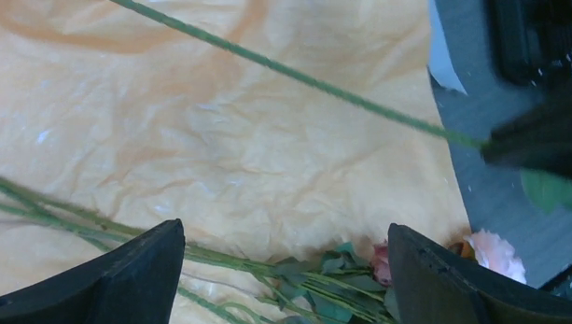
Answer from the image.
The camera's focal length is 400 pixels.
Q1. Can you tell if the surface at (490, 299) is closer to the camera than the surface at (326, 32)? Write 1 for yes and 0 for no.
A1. 1

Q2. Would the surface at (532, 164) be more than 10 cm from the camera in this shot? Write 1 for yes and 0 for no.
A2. 1

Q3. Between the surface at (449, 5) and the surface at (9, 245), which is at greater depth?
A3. The surface at (449, 5).

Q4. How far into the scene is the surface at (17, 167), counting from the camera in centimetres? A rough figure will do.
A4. 31 cm.

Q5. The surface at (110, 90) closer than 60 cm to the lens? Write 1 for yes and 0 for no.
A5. 1

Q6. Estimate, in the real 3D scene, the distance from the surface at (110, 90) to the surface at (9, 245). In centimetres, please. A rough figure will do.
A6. 14 cm.

